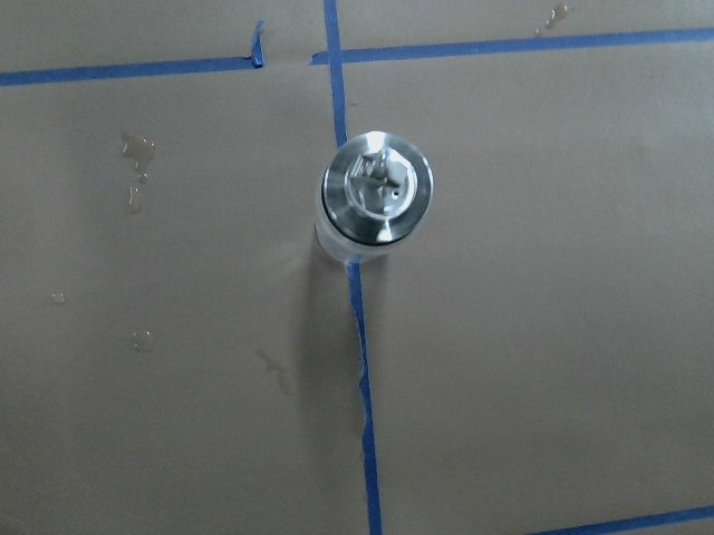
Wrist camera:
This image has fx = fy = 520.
Quick sanity check: pixel [497, 201] more than 0.3 meters out from the camera?
(1) Yes
(2) No
1
Where along the depth axis is pixel [80, 113], counting from the camera?
(1) 0.26 meters
(2) 0.57 meters
(3) 0.39 meters
(4) 0.18 meters
3
Can you tell how far pixel [643, 412] is from the camera?
(1) 0.27 meters
(2) 0.42 meters
2
What's the camera's distance to pixel [568, 144]?
(1) 0.15 meters
(2) 0.42 meters
(3) 0.25 meters
2
how far between pixel [51, 308] and pixel [509, 177]
(1) 0.37 meters
(2) 0.19 meters
(3) 0.10 meters
(4) 0.05 meters
1
What is the depth value of pixel [51, 308]?
(1) 0.54 meters
(2) 0.38 meters
2
What depth does the camera see pixel [196, 36] at?
(1) 0.56 meters
(2) 0.39 meters
2
